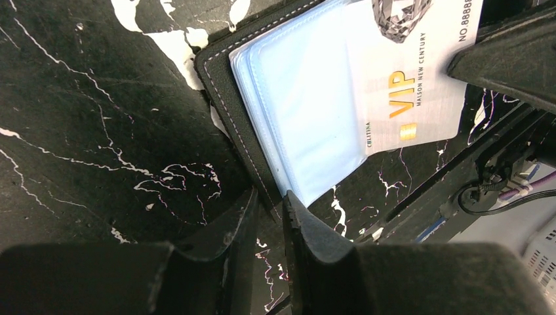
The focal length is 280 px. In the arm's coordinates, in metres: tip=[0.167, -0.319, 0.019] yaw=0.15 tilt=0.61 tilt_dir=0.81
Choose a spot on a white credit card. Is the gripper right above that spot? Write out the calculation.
White credit card: at (407, 78)
Spot straight below the gripper: (268, 193)
Error right in the image: about 0.066 m
Error up in the image: about 0.057 m
Image right, in the arm's axes = (cos(yaw), sin(yaw)) = (cos(0.15), sin(0.15)) = (0.989, 0.149)
Image up, in the arm's axes = (-sin(yaw), cos(yaw)) = (-0.149, 0.989)
Move = error right * image right + error up * image up = 0.066 * (0.989, 0.149) + 0.057 * (-0.149, 0.989) = (0.057, 0.066) m
Target = tip + move = (0.167, -0.319) + (0.057, 0.066) = (0.224, -0.253) m
Length of the move = sqrt(0.057^2 + 0.066^2) = 0.087 m
Lined up (within 0.02 m)? 0.087 >= 0.02, so no
